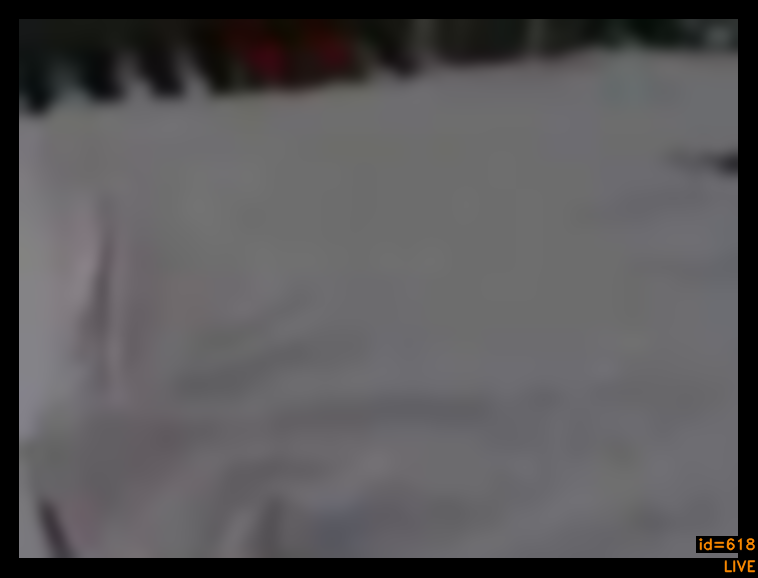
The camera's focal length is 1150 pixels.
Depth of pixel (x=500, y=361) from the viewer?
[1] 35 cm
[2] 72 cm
[1]
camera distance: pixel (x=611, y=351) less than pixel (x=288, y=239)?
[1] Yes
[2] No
[1]
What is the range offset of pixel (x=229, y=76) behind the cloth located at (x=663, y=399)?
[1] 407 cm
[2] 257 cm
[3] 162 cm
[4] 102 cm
[4]
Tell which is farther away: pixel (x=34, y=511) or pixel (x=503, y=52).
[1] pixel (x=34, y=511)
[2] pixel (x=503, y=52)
[2]
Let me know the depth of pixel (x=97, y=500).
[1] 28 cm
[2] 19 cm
[1]
